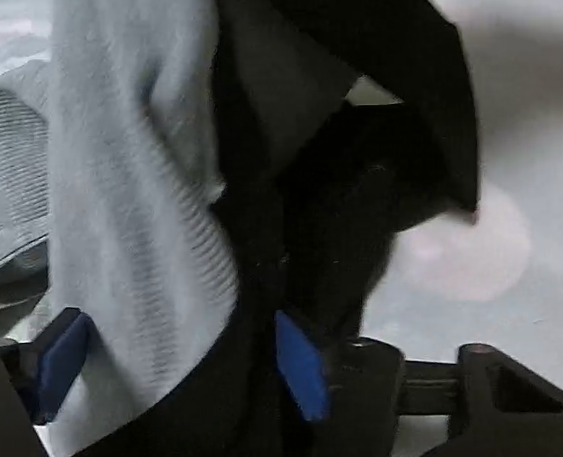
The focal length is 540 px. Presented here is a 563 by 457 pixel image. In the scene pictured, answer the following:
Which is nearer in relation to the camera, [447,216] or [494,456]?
[494,456]

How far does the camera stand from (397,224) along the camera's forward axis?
0.254 meters

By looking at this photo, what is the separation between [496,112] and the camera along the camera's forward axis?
0.289m

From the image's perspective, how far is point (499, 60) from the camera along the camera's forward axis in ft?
1.032

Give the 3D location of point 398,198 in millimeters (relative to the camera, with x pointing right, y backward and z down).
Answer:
(57, -255, -14)

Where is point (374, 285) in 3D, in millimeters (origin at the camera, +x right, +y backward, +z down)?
(42, -238, 26)

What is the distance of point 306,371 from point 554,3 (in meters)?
0.370

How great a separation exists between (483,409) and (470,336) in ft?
0.495

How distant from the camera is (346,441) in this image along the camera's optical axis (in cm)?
7.1

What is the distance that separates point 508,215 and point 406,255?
5.8 centimetres

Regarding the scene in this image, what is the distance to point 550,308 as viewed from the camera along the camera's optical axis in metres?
0.220

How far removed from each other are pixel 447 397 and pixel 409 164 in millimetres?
181

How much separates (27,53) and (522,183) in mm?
394

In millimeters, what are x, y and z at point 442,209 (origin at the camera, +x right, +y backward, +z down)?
(79, -256, -9)

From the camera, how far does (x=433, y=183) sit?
25.8 centimetres

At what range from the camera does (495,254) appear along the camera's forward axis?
24.0 centimetres

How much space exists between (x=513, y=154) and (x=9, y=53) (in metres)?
0.409

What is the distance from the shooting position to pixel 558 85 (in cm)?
29.5

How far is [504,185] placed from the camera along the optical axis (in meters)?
0.260
